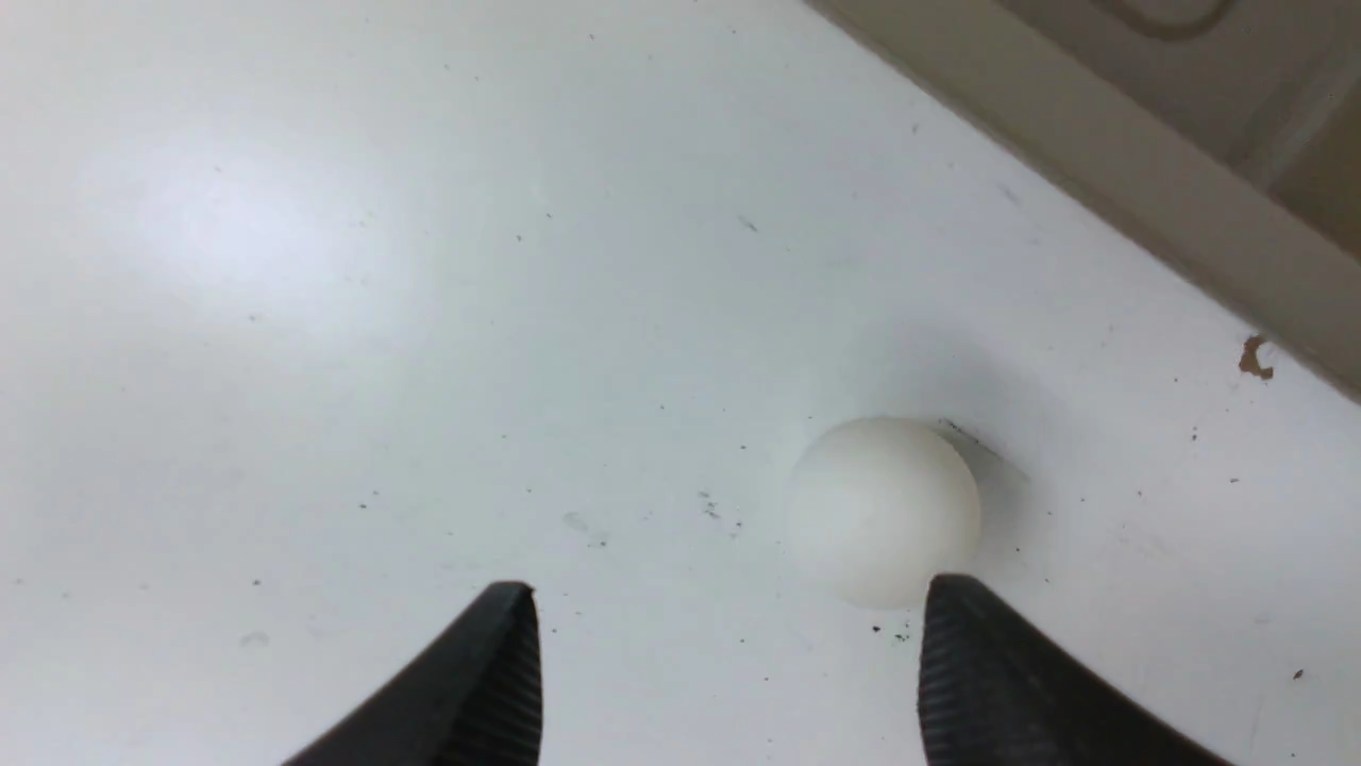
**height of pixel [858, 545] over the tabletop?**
2.7 cm.

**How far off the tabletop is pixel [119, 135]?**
0.0 cm.

